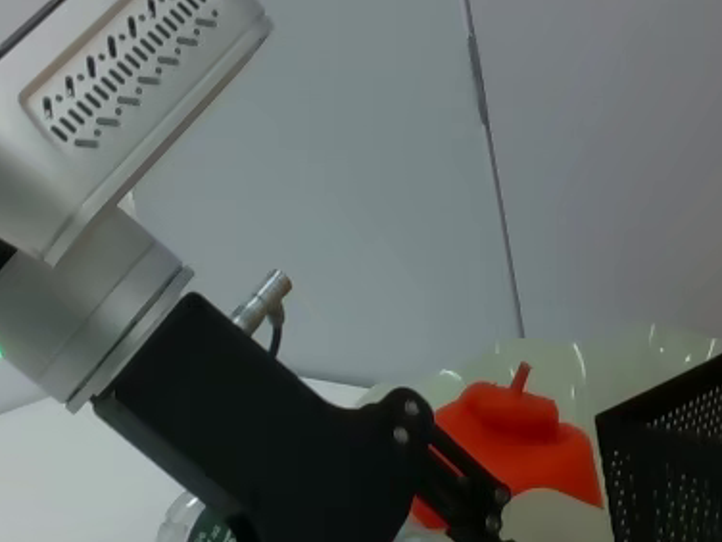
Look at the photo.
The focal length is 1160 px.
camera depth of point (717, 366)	347 millimeters
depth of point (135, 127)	271 millimeters
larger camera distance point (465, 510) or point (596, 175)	point (596, 175)
